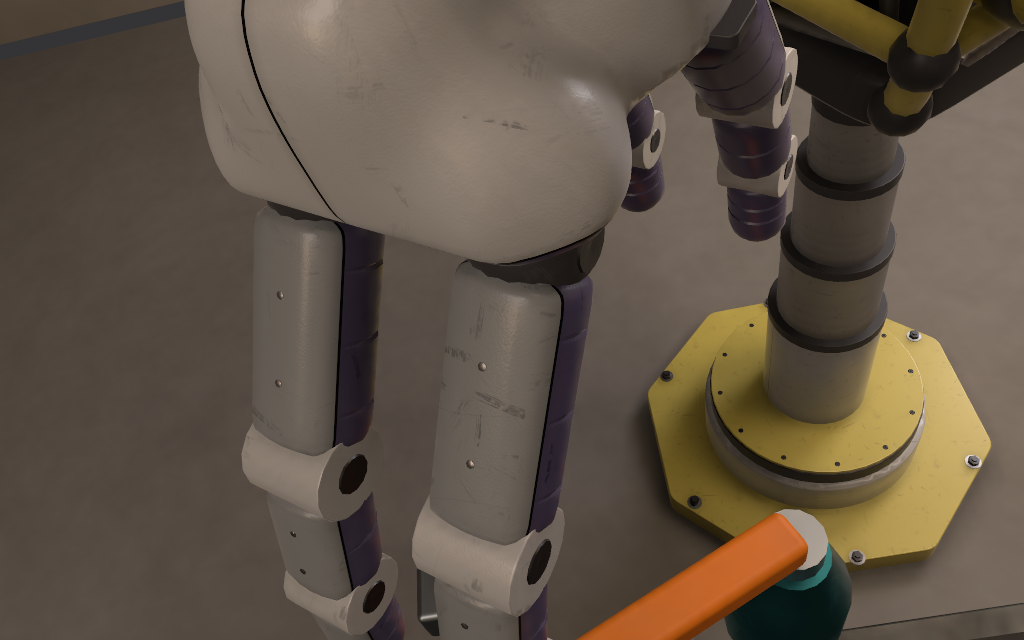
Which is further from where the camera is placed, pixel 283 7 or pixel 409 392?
pixel 409 392

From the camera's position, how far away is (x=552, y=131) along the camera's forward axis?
14.3 cm

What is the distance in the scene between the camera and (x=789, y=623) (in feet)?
1.574

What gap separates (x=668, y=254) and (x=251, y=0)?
181.3 cm

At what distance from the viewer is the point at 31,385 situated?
6.685 ft

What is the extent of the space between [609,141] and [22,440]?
2154 millimetres

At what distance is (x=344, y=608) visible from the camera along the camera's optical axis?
247 mm

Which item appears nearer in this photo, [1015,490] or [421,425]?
[1015,490]

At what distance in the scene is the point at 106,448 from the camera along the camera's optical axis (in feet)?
6.123

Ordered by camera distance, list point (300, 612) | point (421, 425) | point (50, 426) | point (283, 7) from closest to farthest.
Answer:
1. point (283, 7)
2. point (300, 612)
3. point (421, 425)
4. point (50, 426)

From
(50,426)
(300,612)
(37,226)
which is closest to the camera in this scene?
(300,612)

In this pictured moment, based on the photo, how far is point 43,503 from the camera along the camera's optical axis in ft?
5.922

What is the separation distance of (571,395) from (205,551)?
165.8 cm

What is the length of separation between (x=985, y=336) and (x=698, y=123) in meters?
0.888

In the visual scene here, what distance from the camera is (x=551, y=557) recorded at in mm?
208

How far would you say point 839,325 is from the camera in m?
1.194

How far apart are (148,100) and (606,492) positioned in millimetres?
2130

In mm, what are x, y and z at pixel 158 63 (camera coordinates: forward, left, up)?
(2903, 1247, 905)

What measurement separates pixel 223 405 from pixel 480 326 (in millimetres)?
1834

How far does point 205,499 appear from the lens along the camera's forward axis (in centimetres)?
172.9

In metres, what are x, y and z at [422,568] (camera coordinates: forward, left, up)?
(0.204, 0.022, -0.062)

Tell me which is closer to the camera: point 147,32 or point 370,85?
point 370,85

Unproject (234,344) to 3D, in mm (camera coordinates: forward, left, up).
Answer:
(1989, 671, -59)
